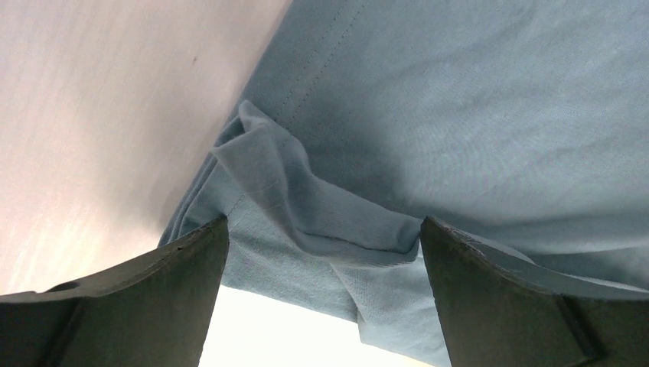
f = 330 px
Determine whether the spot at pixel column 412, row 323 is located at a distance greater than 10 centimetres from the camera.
yes
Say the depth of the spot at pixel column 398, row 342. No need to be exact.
Depth: 19 centimetres.
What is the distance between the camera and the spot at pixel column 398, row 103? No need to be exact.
It's roughly 14 centimetres from the lens.
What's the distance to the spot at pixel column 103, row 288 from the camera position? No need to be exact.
The camera is 7 centimetres from the spot at pixel column 103, row 288.
